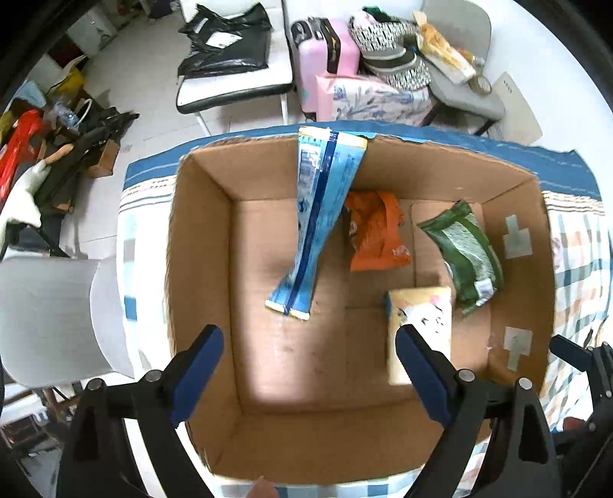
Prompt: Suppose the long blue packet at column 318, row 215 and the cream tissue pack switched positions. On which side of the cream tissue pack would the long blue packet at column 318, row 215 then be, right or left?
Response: Right

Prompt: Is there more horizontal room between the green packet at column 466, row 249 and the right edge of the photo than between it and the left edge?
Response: No

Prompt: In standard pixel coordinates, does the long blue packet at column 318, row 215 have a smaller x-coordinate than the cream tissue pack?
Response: Yes

